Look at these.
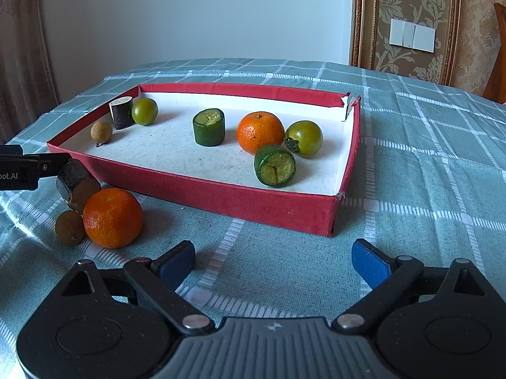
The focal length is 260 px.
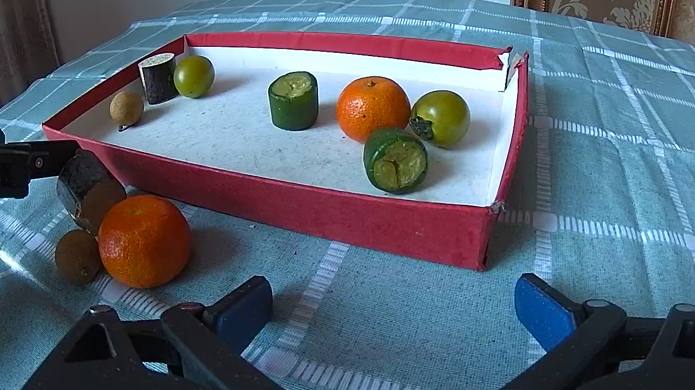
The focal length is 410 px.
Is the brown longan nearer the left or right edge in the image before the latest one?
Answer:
left
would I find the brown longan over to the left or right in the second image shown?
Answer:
left
